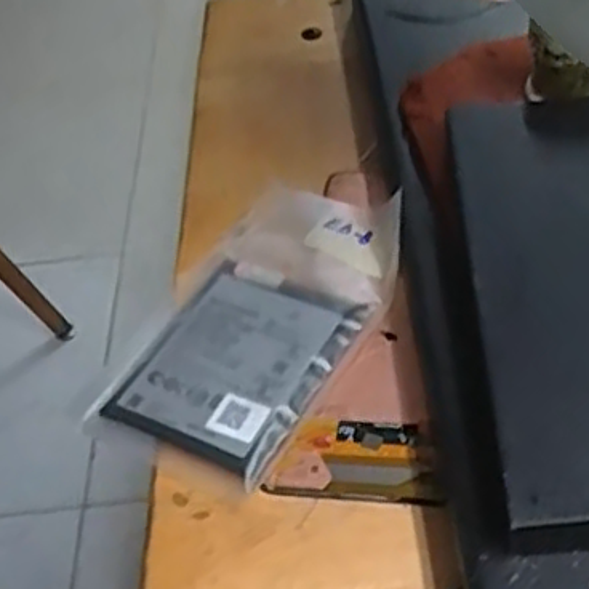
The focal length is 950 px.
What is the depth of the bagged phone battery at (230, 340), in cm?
35.2
